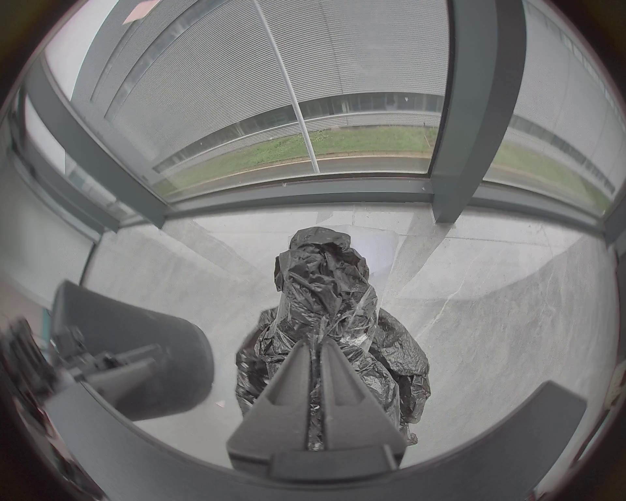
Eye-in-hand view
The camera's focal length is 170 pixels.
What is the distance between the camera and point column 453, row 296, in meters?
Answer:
Point column 453, row 296 sits about 0.355 m away.
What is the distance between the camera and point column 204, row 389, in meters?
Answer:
Point column 204, row 389 sits about 0.345 m away.
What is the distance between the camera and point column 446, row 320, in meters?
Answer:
Point column 446, row 320 sits about 0.337 m away.
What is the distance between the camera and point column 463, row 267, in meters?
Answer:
Point column 463, row 267 sits about 0.375 m away.
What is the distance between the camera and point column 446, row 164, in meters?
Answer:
Point column 446, row 164 sits about 0.296 m away.
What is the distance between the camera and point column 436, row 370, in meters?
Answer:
Point column 436, row 370 sits about 0.291 m away.
